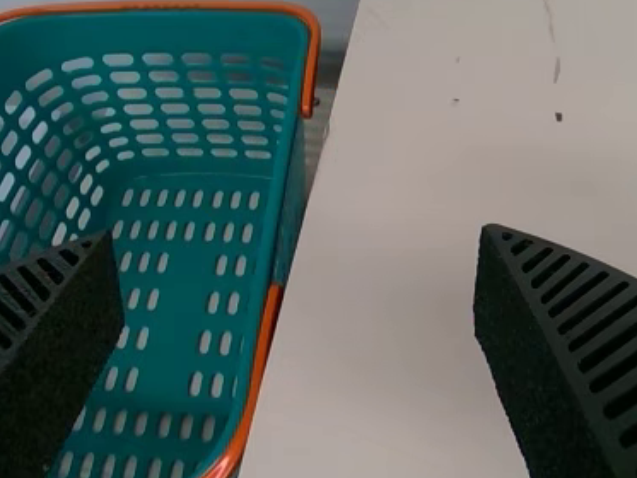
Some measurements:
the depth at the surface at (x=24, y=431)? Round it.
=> roughly 10 cm
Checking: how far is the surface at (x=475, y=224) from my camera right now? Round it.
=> roughly 34 cm
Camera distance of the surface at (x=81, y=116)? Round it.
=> roughly 60 cm
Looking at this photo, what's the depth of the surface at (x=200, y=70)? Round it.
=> roughly 56 cm
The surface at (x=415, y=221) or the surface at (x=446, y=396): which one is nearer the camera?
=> the surface at (x=446, y=396)
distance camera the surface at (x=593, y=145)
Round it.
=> roughly 36 cm
